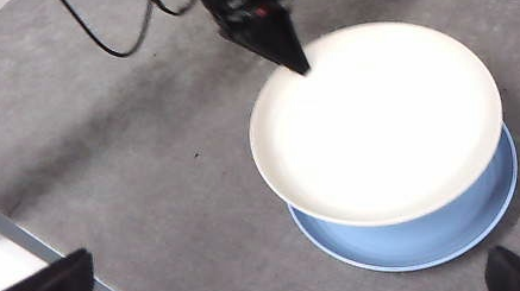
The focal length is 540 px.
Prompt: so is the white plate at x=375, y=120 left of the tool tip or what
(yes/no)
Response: No.

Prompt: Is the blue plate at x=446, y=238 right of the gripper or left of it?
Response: I'm going with right.

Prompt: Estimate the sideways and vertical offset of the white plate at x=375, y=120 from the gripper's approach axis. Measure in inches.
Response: It's 2.8 inches right and 3.0 inches down in the gripper's frame.

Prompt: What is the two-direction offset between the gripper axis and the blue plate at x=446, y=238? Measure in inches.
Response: Aligning the claw with the blue plate at x=446, y=238 in gripper coordinates takes 5.0 inches right and 6.4 inches down.

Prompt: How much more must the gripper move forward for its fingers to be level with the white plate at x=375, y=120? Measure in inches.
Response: 12.3 inches forward.

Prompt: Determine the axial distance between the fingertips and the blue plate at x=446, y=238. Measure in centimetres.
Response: Something like 27.2 centimetres.

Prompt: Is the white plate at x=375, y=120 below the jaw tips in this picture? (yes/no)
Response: No.

